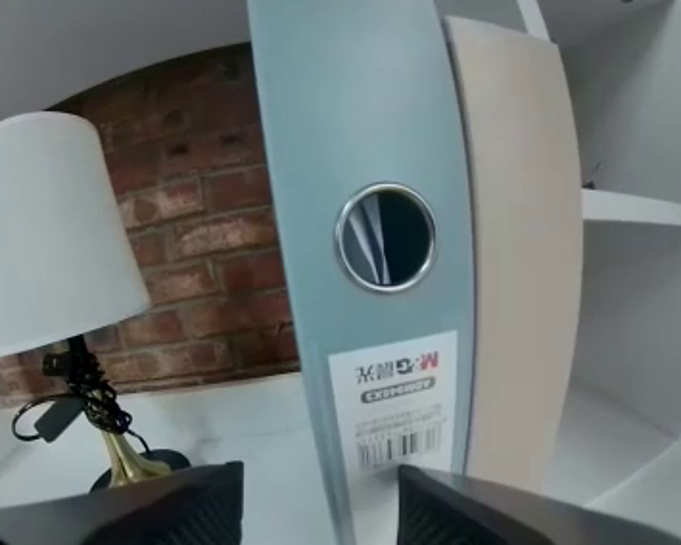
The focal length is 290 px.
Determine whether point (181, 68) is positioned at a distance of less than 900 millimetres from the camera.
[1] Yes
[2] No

[1]

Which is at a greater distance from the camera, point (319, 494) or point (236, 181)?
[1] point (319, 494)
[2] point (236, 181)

[2]

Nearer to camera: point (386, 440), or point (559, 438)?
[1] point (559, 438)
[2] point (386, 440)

[2]

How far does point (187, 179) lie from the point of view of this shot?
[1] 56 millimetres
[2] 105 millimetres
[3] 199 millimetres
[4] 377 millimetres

[4]

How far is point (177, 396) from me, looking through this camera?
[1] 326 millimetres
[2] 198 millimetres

[1]

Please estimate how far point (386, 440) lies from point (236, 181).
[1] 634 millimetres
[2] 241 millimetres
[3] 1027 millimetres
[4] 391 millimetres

[4]

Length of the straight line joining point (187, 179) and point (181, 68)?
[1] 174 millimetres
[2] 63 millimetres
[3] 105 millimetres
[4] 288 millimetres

[1]

